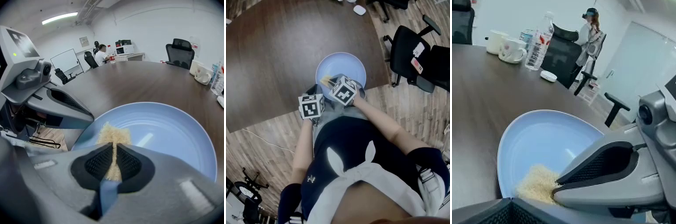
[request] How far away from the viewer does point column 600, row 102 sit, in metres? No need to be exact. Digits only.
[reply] 4.1
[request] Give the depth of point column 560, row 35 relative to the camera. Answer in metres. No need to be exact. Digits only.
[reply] 1.7
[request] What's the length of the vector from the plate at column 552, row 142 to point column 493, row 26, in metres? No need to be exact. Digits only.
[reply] 2.7
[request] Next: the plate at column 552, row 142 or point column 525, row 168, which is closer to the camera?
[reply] point column 525, row 168
